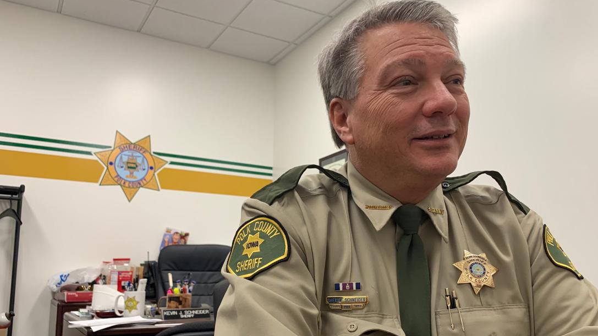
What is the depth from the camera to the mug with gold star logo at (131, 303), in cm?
232.0
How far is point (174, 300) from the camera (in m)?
2.562
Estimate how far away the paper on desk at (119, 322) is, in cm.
208.0
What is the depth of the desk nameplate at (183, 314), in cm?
240.4
